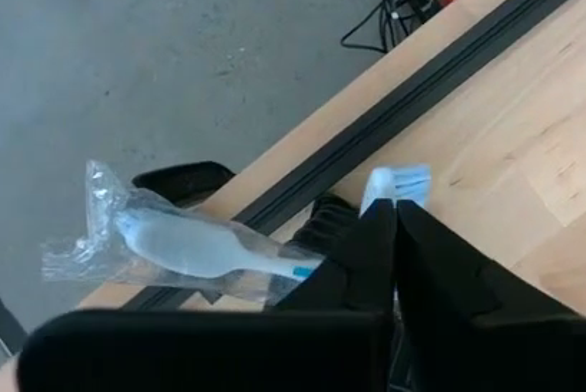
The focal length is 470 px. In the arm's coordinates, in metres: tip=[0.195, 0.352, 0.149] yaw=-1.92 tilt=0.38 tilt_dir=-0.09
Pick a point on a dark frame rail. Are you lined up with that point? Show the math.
Dark frame rail: pixel (460, 77)
Where the gripper would land: (394, 177)
Error right in the picture ~ 0.036 m
Error up in the picture ~ 0.054 m
Picture right, in the arm's axes = (cos(yaw), sin(yaw)) = (cos(-1.92), sin(-1.92)) = (-0.342, -0.940)
Picture up, in the arm's axes = (-sin(yaw), cos(yaw)) = (0.940, -0.342)
Move = error right * picture right + error up * picture up = 0.036 * (-0.342, -0.940) + 0.054 * (0.940, -0.342) = (0.038, -0.052) m
Target = tip + move = (0.195, 0.352) + (0.038, -0.052) = (0.233, 0.300) m
Distance to move = sqrt(0.038**2 + (-0.052)**2) = 0.064 m
Lined up (within 0.02 m)? 0.064 >= 0.02, so no
